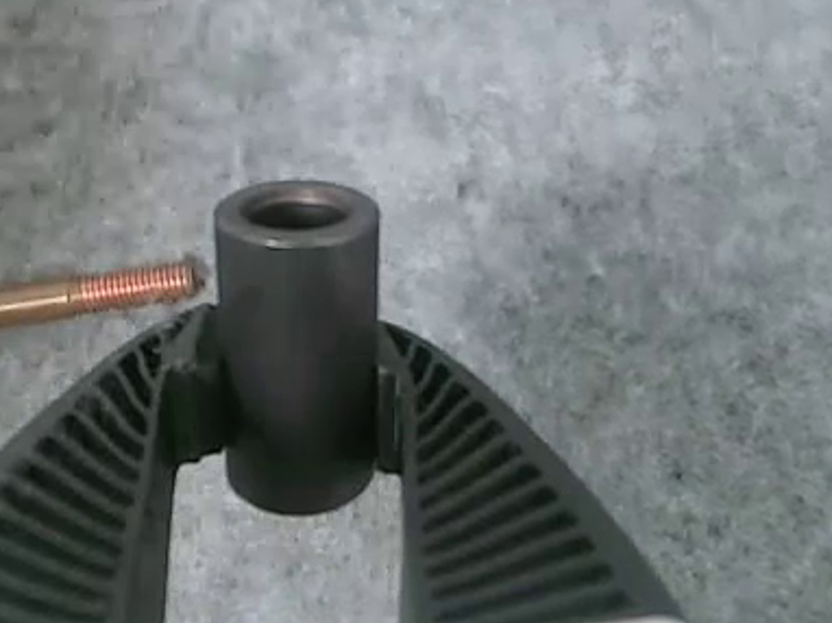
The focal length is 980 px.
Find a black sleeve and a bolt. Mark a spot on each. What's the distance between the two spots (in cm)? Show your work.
Black sleeve: pixel (297, 334), depth ≈ 11.5 cm
Bolt: pixel (42, 299), depth ≈ 23.8 cm
Difference across the image ≈ 7.0 cm
Depth difference = 23.8 - 11.5 = 12.3 cm
Straight-line distance = √(difference across the image² + depth difference²) = √(7.0² + 12.3²) = 14.2 cm
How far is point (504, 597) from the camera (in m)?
0.09
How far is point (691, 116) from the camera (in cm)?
25.1
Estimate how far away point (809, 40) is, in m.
0.26
